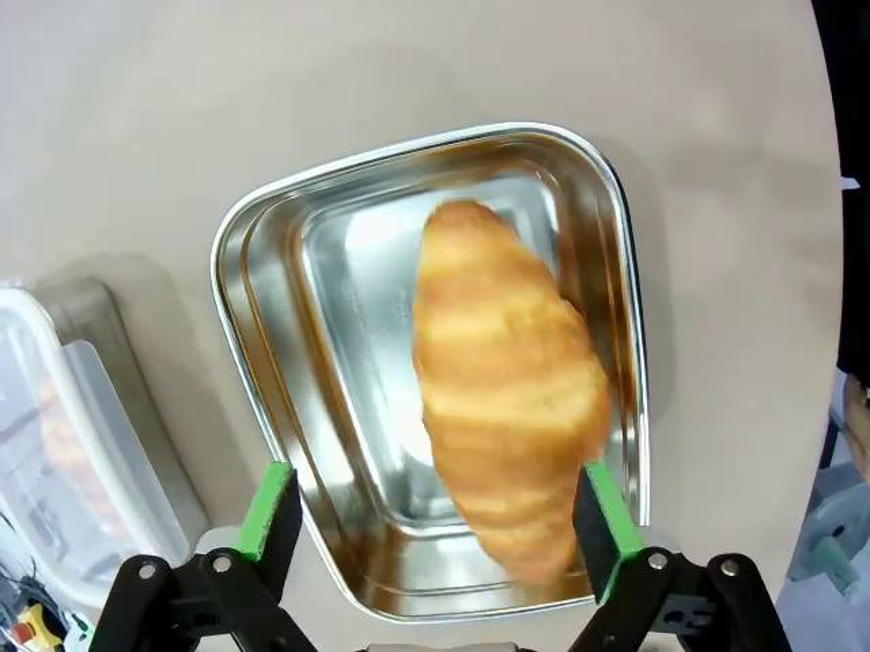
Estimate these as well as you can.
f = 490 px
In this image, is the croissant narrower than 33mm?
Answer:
nope
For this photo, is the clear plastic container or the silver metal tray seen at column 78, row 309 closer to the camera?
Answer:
The silver metal tray, by the look of it.
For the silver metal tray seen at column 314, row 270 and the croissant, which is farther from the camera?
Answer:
The silver metal tray.
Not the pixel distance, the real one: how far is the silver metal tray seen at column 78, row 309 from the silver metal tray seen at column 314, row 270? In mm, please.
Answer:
Approximately 118mm.
